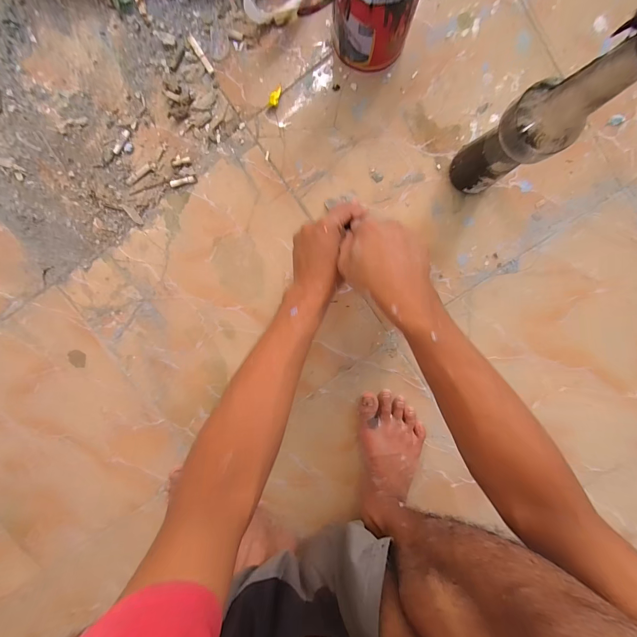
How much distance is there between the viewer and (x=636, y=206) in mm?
457

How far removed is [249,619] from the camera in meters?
0.355

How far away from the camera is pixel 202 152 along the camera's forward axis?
473 millimetres

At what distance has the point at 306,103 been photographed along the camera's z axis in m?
0.453

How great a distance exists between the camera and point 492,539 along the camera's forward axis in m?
0.247

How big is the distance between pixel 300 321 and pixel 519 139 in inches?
11.42

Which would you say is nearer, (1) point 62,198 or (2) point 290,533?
(1) point 62,198

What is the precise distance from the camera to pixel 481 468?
0.318 m

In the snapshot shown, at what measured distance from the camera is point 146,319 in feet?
1.708

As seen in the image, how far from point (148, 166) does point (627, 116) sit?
71.1 cm

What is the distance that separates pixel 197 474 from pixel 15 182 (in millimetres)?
553

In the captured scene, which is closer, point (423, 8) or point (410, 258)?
point (410, 258)

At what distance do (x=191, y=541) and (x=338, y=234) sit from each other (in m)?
0.343

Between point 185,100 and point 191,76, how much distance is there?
0.034m

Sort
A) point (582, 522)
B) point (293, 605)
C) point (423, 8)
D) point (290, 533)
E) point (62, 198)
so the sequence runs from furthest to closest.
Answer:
1. point (290, 533)
2. point (62, 198)
3. point (423, 8)
4. point (293, 605)
5. point (582, 522)

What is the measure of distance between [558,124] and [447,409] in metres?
0.285

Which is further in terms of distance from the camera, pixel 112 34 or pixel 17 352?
pixel 17 352

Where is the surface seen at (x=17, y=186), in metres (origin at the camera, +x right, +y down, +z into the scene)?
(-0.474, -0.208, 0.487)

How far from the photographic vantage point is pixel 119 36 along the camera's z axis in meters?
0.449

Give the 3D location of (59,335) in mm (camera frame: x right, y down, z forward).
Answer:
(-442, 28, 528)

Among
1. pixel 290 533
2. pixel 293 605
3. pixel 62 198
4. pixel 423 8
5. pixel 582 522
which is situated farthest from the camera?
pixel 290 533

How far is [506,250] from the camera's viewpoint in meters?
0.475

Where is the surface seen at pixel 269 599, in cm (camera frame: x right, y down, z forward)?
(-6.0, 34.3, 37.8)
